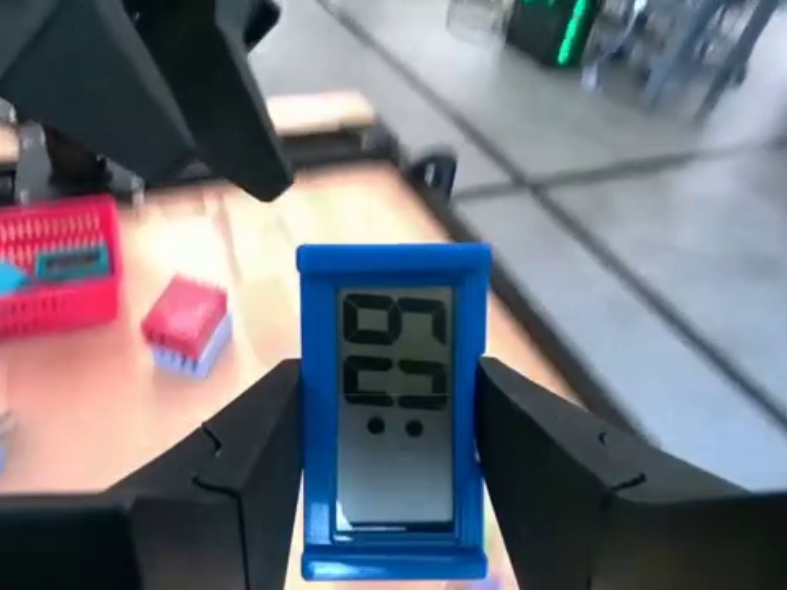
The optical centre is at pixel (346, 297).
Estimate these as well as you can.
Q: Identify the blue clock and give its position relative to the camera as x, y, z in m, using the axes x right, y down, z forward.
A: (0.010, 0.001, 0.100)
